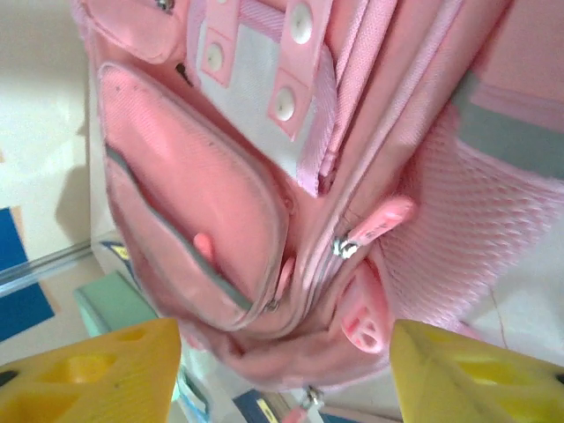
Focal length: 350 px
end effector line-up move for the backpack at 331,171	2.0 cm to the right, then 2.1 cm up
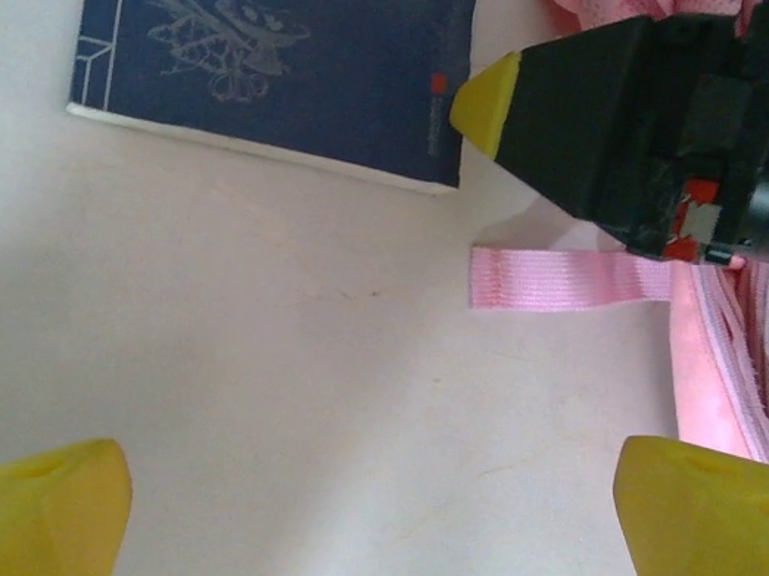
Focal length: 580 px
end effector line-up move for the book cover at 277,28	3.1 cm to the left, then 5.3 cm up
